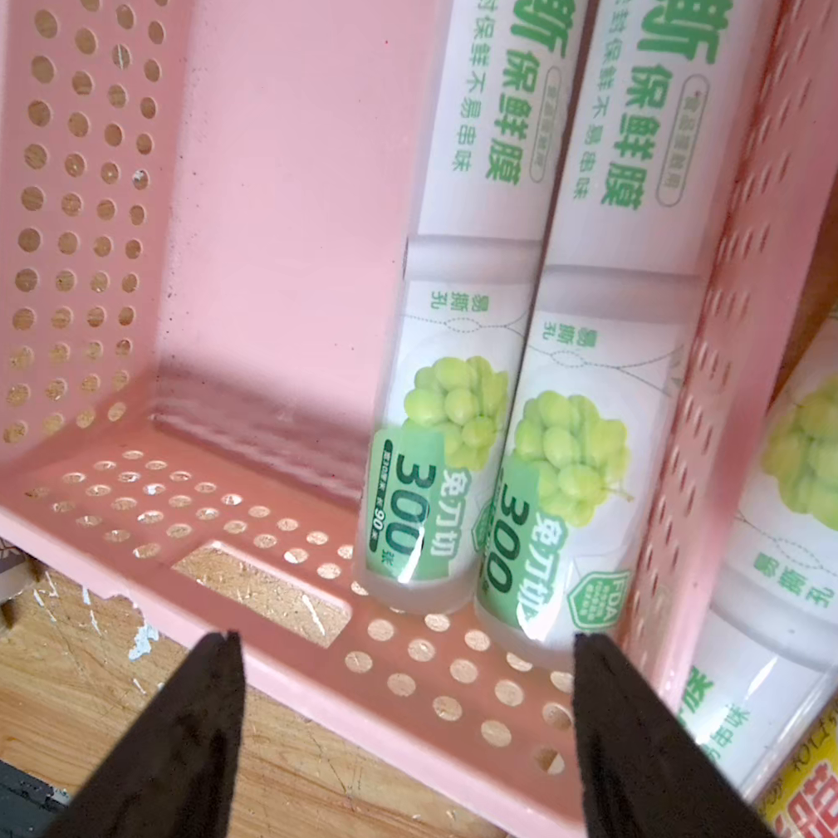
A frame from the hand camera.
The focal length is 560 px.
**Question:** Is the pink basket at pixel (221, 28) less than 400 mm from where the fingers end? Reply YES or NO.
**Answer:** YES.

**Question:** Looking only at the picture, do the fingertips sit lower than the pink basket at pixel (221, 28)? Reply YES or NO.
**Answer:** YES.

